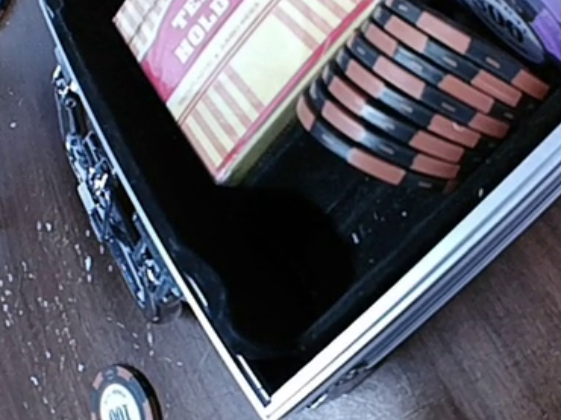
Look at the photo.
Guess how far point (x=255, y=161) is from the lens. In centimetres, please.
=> 13.2
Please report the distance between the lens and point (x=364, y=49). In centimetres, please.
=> 9.2
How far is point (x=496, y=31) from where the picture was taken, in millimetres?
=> 105
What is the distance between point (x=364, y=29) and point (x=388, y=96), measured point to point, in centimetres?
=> 1.7
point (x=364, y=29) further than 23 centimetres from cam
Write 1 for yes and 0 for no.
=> 0
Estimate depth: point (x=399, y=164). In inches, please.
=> 3.6
